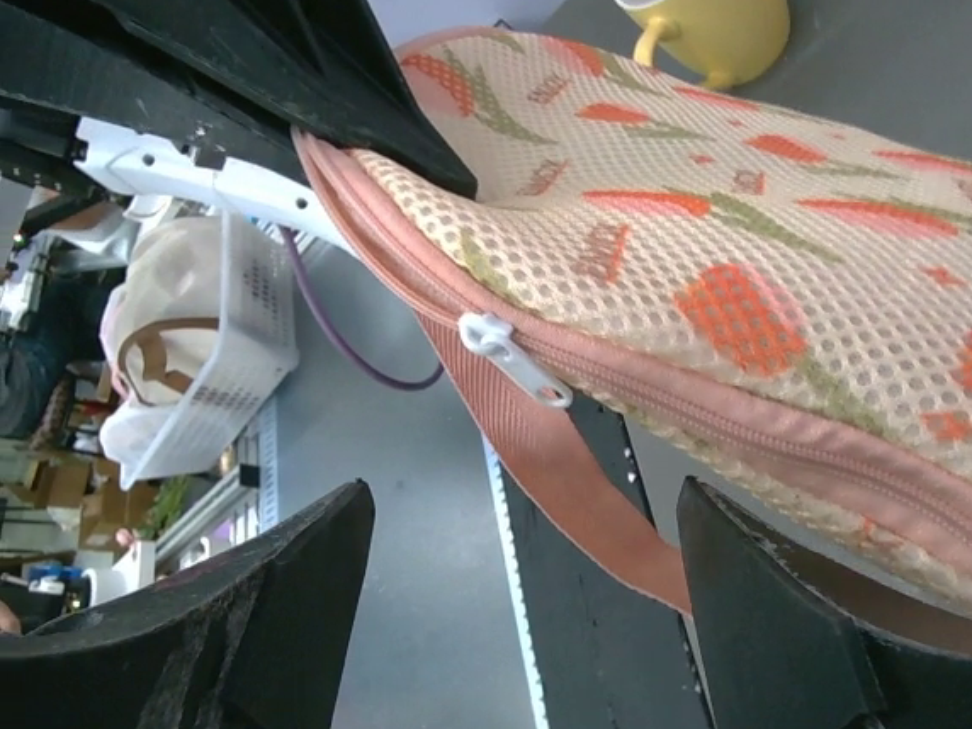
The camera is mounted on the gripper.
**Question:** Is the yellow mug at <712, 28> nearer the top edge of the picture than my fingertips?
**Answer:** Yes

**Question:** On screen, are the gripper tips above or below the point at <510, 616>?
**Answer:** Above

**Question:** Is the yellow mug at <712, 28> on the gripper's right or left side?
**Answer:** Right

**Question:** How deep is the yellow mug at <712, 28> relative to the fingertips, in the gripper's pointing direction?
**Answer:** Approximately 34.0 cm

